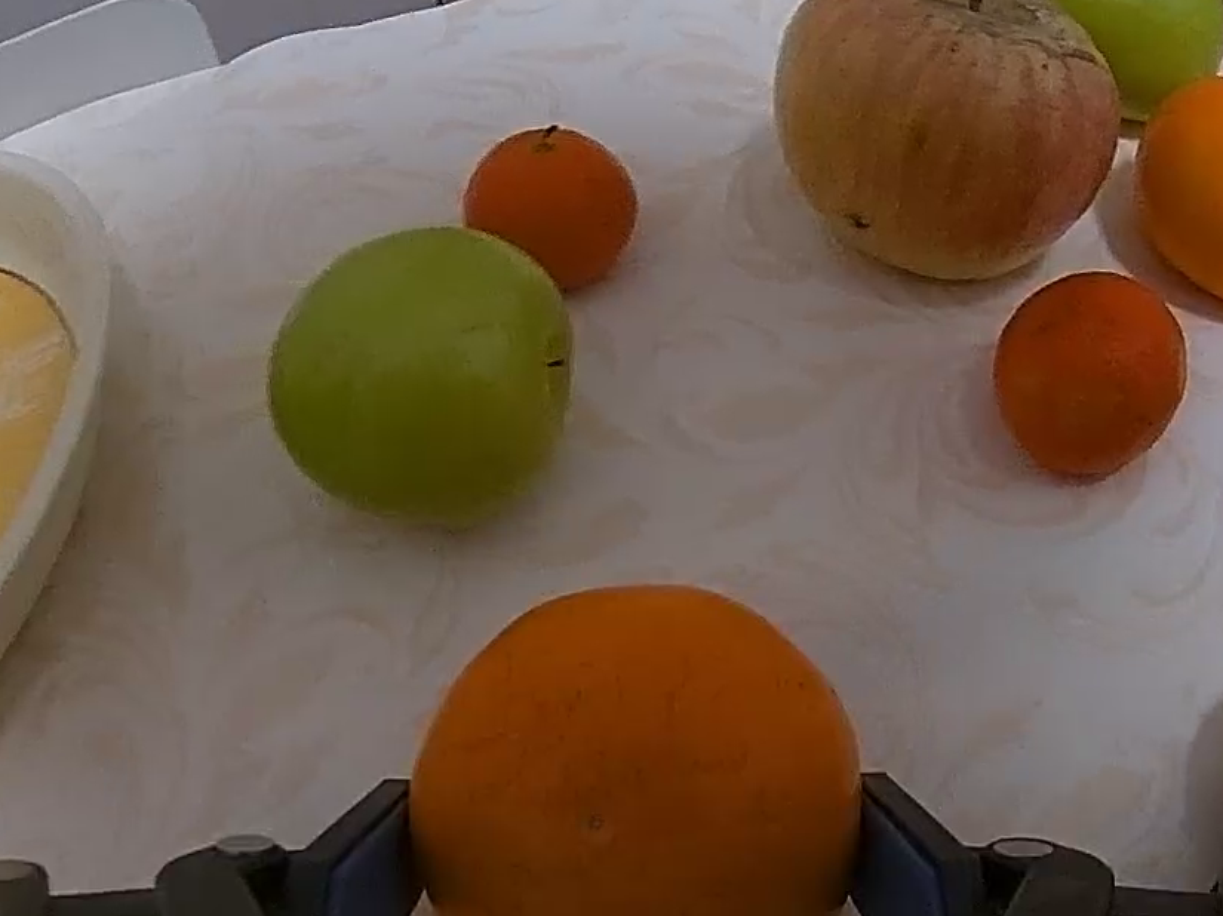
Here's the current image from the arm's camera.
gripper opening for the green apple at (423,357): 5.3 centimetres
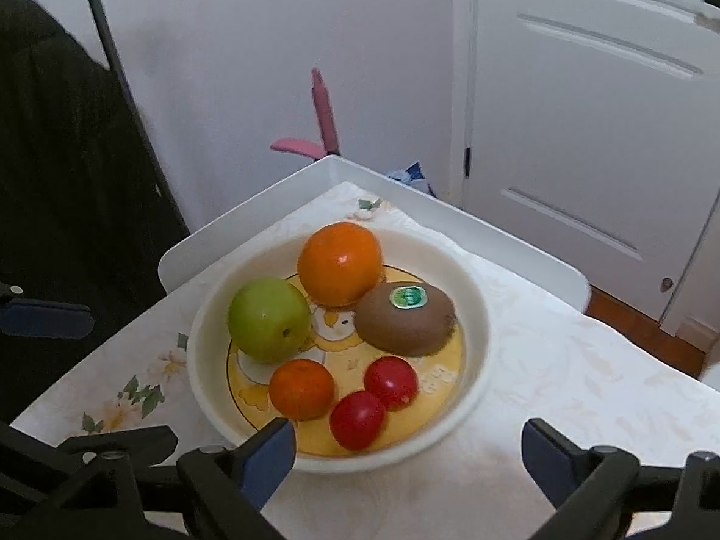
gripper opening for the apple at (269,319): 5.4 centimetres
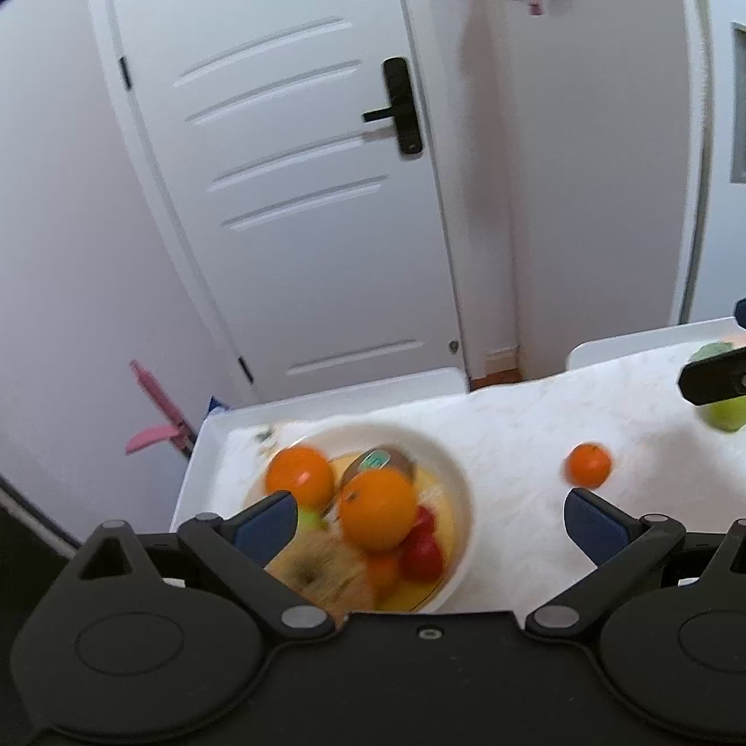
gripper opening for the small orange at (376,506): 5.2 centimetres
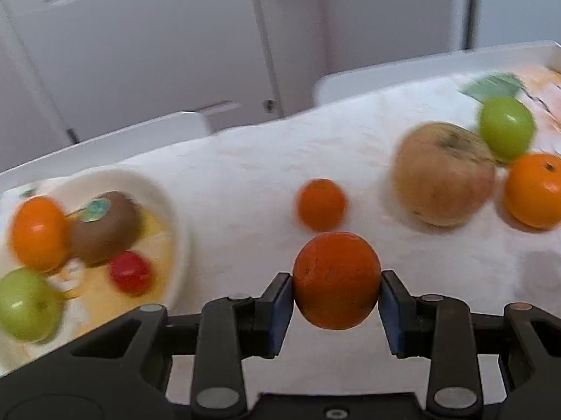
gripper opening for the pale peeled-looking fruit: 6.7 centimetres
